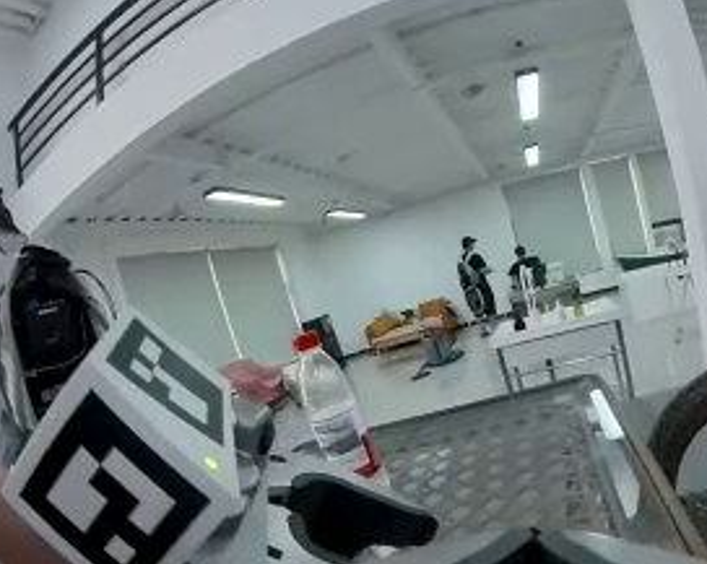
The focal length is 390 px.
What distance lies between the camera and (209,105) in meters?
2.723

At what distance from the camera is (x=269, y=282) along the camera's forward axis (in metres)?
7.004

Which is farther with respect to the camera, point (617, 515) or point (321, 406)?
point (321, 406)

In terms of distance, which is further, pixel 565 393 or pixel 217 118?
pixel 217 118

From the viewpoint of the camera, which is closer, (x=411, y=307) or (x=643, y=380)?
(x=643, y=380)

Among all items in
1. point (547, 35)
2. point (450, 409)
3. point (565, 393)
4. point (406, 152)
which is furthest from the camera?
point (406, 152)

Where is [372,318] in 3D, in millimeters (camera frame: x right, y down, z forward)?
(309, 601, 6795)

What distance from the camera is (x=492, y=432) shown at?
54.3 cm

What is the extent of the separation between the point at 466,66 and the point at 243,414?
3475mm

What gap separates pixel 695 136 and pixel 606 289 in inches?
184.55

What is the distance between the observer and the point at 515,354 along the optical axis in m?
1.821

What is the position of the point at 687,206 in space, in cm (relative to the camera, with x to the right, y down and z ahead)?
(154.7, -43.9, 143.6)

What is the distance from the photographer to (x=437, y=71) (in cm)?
305.6

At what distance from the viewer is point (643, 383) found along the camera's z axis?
7.421ft

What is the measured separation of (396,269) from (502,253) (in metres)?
1.721

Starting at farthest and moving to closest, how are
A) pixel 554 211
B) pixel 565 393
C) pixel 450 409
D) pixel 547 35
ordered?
1. pixel 554 211
2. pixel 547 35
3. pixel 450 409
4. pixel 565 393

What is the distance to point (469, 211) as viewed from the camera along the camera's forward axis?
5.906 metres

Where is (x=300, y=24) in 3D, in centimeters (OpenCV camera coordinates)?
(-37.7, -136.4, 213.1)

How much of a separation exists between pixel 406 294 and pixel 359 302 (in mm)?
815

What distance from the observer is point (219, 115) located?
123.85 inches

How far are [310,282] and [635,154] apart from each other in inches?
224.09

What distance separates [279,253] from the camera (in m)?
7.409

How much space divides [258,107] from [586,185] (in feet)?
15.591
